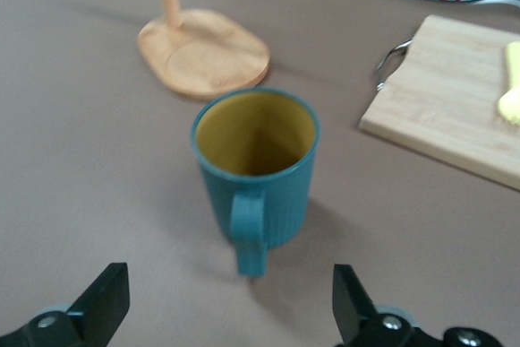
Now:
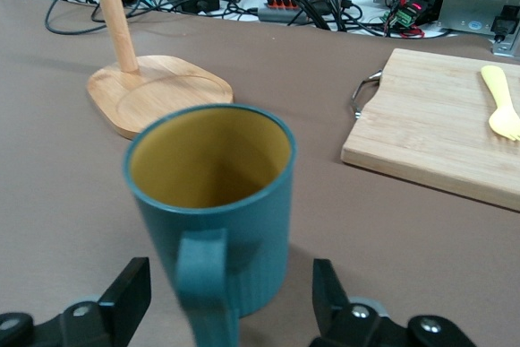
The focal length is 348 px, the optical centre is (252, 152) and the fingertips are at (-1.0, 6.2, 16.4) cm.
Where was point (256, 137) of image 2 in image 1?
[289, 118]
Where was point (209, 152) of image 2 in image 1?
[251, 125]
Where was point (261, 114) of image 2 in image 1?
[295, 100]
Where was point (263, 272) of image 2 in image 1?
[287, 220]
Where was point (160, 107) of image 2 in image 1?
[204, 66]
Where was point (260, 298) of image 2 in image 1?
[283, 236]
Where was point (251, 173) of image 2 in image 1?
[283, 142]
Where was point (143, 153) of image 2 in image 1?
[203, 126]
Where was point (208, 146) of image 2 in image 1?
[251, 120]
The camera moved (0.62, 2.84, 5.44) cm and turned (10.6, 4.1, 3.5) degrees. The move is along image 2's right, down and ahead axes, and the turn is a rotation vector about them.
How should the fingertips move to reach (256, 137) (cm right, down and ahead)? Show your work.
In image 1: (289, 118)
Lens distortion: small
With the camera's turn undone = (289, 118) rotated by (-10.6, -4.1, -3.5) degrees = (264, 181)
Shift in y = 181 - 137 = 44 px
Pixels from centre = 181 - 152 = 29 px
Depth = (focal length * move down - pixels from centre * move ahead) / shift = (348 * 2.84 - 29 * 5.44) / 44 = (988.32 - 157.76) / 44 = 830.56 / 44 = 18.9 cm
Right of the camera = (x - centre x) * depth / focal length = (256 - 252) * 18.9 / 348 = 0.2 cm
Down from the camera = (y - centre y) * depth / focal length = (137 - 152) * 18.9 / 348 = -0.8 cm
Offset = (right, down, depth) - fingertips = (0.2, -0.8, 18.9) - (-1.0, 6.2, 16.4) = (1.2, -7.0, 2.5) cm
Between the fingers? no
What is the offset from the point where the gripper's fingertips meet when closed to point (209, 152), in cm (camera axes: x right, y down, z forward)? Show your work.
In image 1: (251, 125)
Lens distortion: small
With the camera's turn undone = (251, 125) rotated by (-10.6, -4.1, -3.5) degrees = (226, 190)
Shift in y = 190 - 152 = 38 px
Pixels from centre = 190 - 152 = 38 px
Depth = (focal length * move down - pixels from centre * move ahead) / shift = (348 * 2.84 - 38 * 5.44) / 38 = (988.32 - 206.72) / 38 = 781.6 / 38 = 20.6 cm
Right of the camera = (x - centre x) * depth / focal length = (209 - 252) * 20.6 / 348 = -2.5 cm
Down from the camera = (y - centre y) * depth / focal length = (152 - 152) * 20.6 / 348 = 0.0 cm
Offset = (right, down, depth) - fingertips = (-2.5, 0.0, 20.6) - (-1.0, 6.2, 16.4) = (-1.5, -6.2, 4.2) cm
Between the fingers? no
